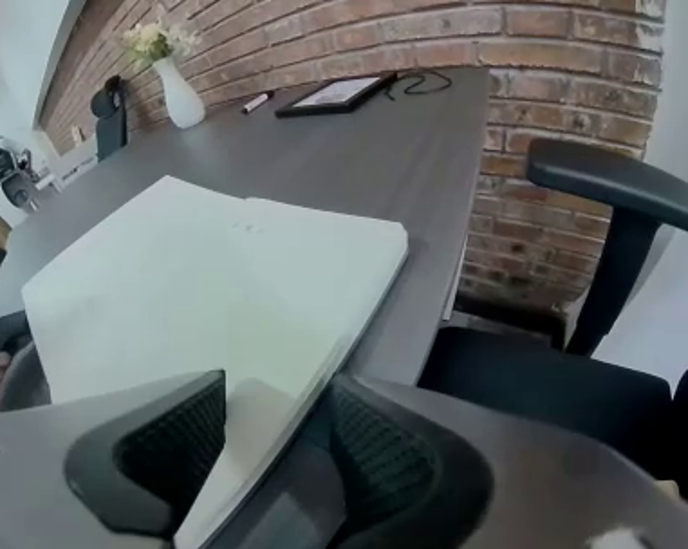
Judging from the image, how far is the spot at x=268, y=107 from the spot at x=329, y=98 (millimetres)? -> 190 millimetres
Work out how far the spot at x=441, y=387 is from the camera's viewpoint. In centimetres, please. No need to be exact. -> 37 centimetres
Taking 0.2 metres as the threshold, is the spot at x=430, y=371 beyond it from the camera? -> Yes
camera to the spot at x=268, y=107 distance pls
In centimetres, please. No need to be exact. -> 52 centimetres
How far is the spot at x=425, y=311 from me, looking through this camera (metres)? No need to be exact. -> 0.14 metres
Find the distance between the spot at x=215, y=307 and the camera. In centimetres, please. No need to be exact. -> 14 centimetres
